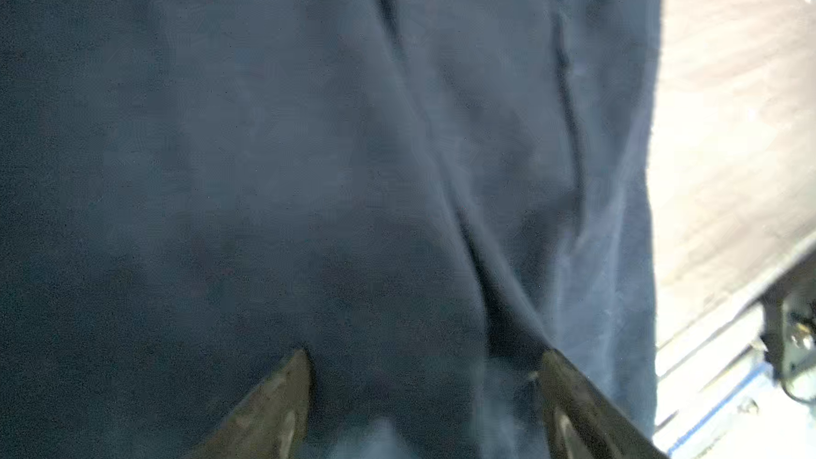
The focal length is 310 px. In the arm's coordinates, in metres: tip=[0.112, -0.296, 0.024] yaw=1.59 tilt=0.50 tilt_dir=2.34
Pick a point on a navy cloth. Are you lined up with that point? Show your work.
Navy cloth: pixel (314, 142)
Where the gripper would land: (397, 347)
Error right in the image ≈ -0.025 m
Error up in the image ≈ 0.066 m
Image right, in the arm's axes = (cos(yaw), sin(yaw)) = (cos(1.59), sin(1.59)) = (-0.019, 1.000)
Image up, in the arm's axes = (-sin(yaw), cos(yaw)) = (-1.000, -0.019)
Move = error right × image right + error up × image up = -0.025 × (-0.019, 1.000) + 0.066 × (-1.000, -0.019) = (-0.066, -0.026) m
Goal = tip + move = (0.112, -0.296) + (-0.066, -0.026) = (0.046, -0.322) m
Length of the move = √((-0.066)² + (-0.026)²) = 0.071 m
Lined up (within 0.02 m)? 0.071 ≥ 0.02, so no
